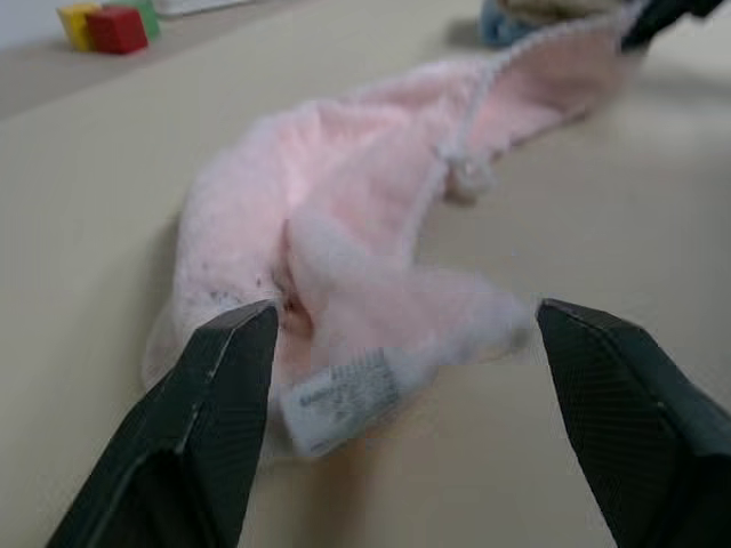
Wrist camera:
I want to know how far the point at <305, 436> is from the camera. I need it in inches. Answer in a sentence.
The point at <305, 436> sits 3.8in from the camera.
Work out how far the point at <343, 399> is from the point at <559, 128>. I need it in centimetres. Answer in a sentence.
The 3D distance between the point at <343, 399> and the point at <559, 128> comes to 30.8cm.
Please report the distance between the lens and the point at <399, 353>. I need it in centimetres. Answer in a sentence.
Relative to the camera, the point at <399, 353> sits at a depth of 10.1cm.
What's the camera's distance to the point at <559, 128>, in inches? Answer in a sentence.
From where the picture was taken, the point at <559, 128> is about 13.0in away.
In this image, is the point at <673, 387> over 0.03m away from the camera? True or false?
true
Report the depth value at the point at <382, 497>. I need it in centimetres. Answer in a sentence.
The point at <382, 497> appears at a camera distance of 12.5cm.
